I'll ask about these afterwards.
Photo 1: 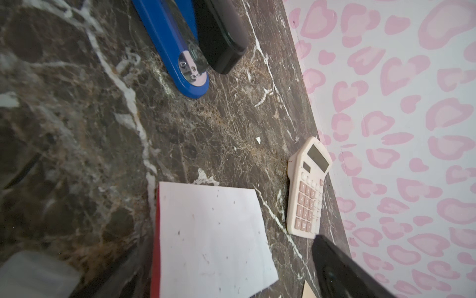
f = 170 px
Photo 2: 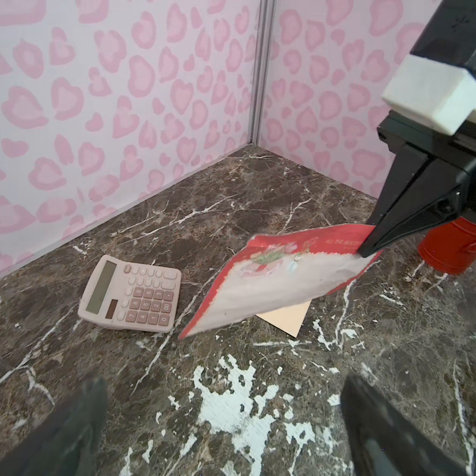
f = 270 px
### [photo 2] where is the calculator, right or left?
left

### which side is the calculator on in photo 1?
right

